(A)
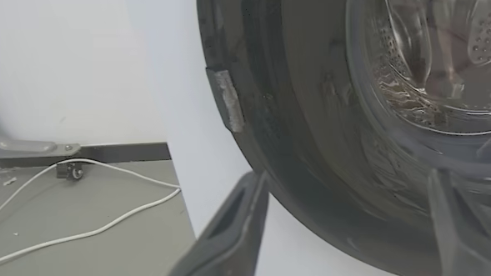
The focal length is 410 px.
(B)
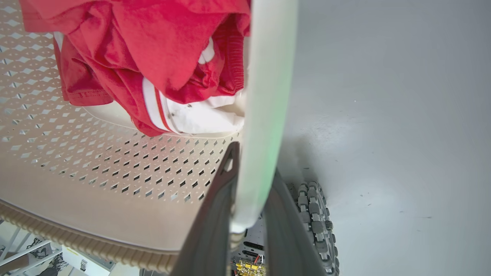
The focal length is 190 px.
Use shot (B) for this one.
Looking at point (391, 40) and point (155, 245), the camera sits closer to point (155, 245).
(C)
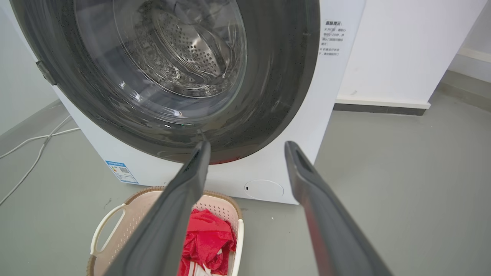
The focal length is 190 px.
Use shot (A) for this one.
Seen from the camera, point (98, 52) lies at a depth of forty-one inches.
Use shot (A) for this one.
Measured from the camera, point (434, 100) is fourteen inches away.
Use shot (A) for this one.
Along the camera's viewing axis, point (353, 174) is thirteen inches out.
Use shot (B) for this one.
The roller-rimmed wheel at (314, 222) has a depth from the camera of thirteen inches.
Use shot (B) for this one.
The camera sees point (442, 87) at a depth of twelve inches.
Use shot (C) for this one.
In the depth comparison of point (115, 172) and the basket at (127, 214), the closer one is the basket at (127, 214).
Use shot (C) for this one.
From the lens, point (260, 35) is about ten inches away.
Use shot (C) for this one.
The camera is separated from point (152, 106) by sixteen inches.
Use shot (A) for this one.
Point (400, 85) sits fourteen inches from the camera.
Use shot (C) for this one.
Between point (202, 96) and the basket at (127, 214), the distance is fourteen inches.
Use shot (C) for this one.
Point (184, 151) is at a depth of seventeen inches.
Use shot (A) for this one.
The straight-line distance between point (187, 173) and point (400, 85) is eight inches.
